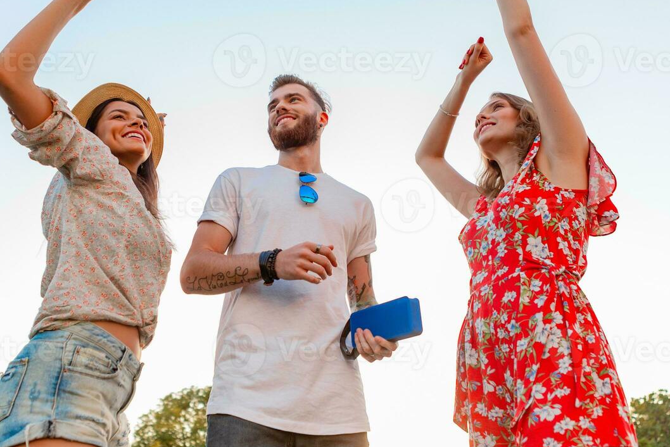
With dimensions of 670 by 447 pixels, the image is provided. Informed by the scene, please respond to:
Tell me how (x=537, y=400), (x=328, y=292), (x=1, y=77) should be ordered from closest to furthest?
(x=1, y=77) → (x=537, y=400) → (x=328, y=292)

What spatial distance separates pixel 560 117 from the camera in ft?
8.37

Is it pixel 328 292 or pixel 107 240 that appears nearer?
pixel 107 240

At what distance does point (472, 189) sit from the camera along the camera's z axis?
3.39 meters

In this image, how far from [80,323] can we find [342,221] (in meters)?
1.32

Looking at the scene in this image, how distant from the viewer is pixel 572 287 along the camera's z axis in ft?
7.88

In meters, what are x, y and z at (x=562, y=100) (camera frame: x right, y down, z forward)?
(0.89, -0.48, 2.54)

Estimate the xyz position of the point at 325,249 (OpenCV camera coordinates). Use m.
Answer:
(-0.04, 0.10, 2.32)

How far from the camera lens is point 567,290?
7.77 feet

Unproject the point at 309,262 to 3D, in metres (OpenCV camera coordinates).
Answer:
(-0.09, 0.14, 2.25)

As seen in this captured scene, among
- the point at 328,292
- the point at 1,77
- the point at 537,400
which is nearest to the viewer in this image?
the point at 1,77

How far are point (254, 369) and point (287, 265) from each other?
16.3 inches

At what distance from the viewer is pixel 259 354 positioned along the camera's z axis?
236 cm

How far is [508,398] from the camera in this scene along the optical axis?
2367 millimetres

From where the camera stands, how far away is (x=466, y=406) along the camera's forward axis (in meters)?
2.59

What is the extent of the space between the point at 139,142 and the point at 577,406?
6.39 ft

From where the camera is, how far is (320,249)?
2.31m

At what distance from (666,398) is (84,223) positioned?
160 feet

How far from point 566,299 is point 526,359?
274 mm

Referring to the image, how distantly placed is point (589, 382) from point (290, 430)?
3.39ft

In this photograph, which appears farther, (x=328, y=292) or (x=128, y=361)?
(x=328, y=292)

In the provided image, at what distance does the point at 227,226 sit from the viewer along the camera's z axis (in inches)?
104

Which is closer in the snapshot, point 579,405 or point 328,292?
point 579,405
